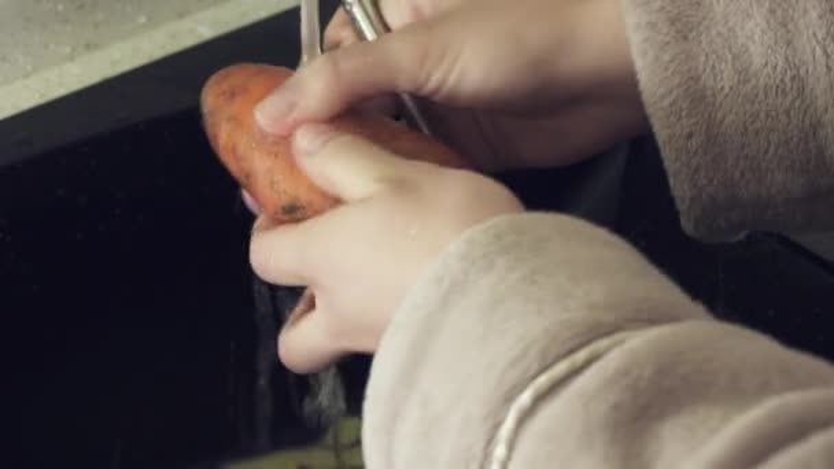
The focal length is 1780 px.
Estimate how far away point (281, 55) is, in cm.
92.7
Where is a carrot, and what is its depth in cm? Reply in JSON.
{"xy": [275, 154], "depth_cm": 79.0}
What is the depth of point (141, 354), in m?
0.808
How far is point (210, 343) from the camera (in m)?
0.814
